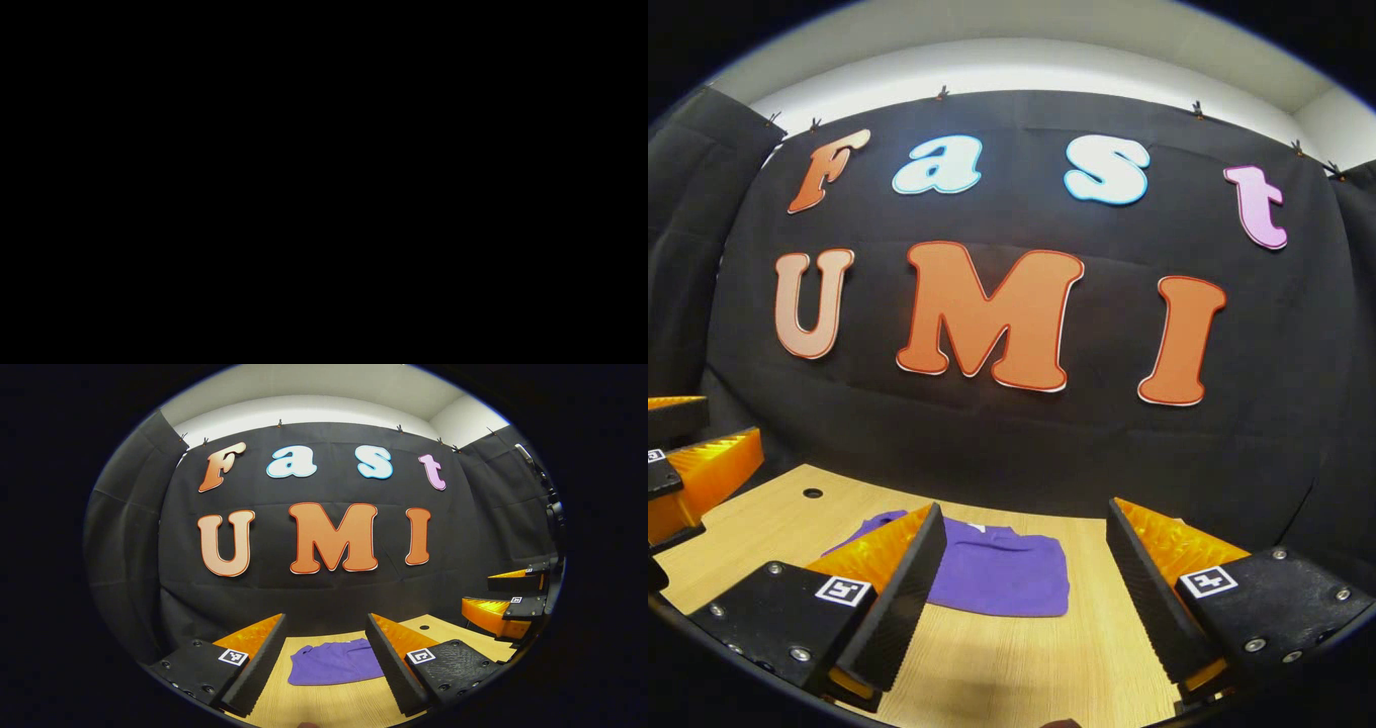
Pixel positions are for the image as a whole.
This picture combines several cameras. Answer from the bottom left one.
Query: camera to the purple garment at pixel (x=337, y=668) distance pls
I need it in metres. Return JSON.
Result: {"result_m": 0.458}
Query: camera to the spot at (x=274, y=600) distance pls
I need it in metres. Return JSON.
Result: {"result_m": 0.696}
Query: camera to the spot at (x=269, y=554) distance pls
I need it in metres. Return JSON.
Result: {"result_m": 0.681}
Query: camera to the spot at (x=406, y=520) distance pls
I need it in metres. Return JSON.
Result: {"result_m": 0.719}
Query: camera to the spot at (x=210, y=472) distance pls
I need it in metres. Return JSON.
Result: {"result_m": 0.648}
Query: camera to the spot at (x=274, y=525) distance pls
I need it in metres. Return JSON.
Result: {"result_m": 0.681}
